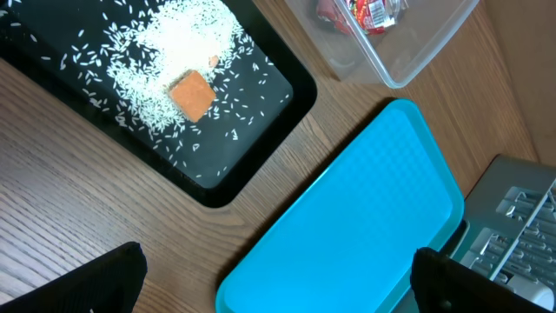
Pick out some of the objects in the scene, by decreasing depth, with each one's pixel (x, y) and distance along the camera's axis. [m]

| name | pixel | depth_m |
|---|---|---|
| blue plastic tray | [349, 243] | 0.441 |
| clear plastic container | [393, 57] | 0.342 |
| black tray | [268, 91] | 0.342 |
| white rice pile | [183, 36] | 0.292 |
| orange square block | [193, 95] | 0.284 |

